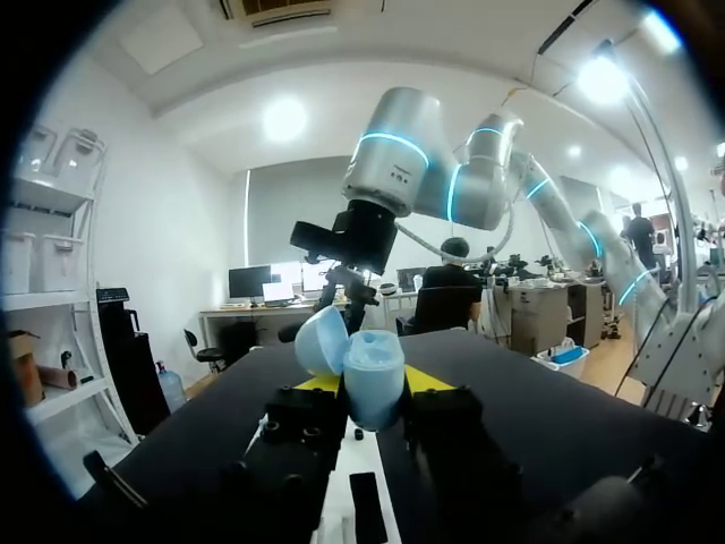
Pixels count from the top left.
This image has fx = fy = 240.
The surface at (x=170, y=295) and the surface at (x=339, y=351) differ in depth, and the closer of them is the surface at (x=339, y=351).
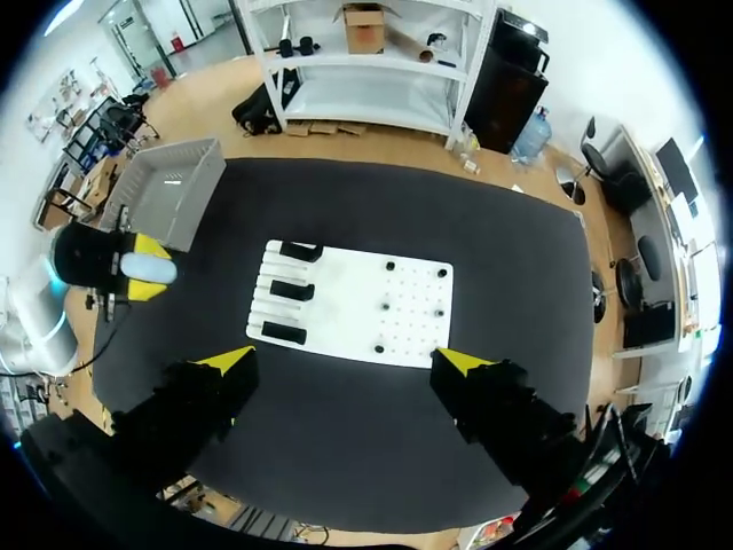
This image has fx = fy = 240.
The board @ (x=401, y=309) and the case @ (x=149, y=268) differ in depth, and the closer of them is the case.
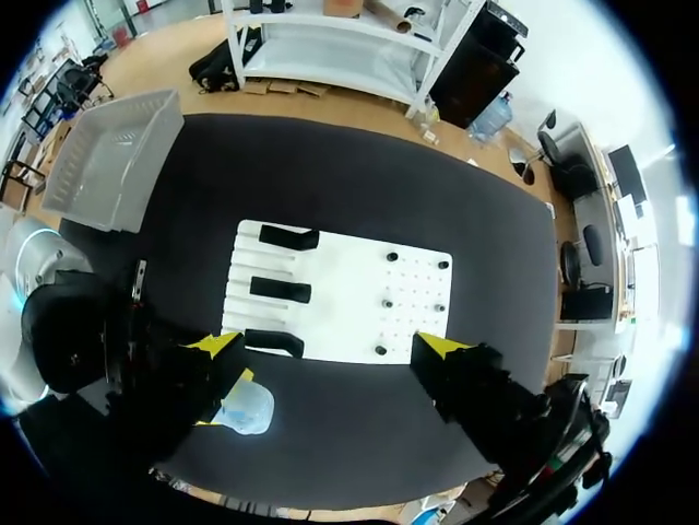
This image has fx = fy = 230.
The case @ (x=247, y=408) and the surface at (x=173, y=244) differ in depth, and the closer of them is the case @ (x=247, y=408).
